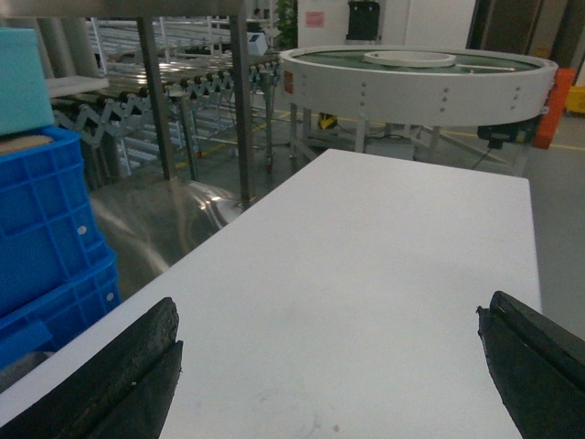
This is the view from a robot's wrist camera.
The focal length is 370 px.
Operator: what move, relative to the hand itself, reaches the blue crate located at (x=41, y=326)
[cm]
Robot: left 29.3 cm, down 23.0 cm, forward 22.0 cm
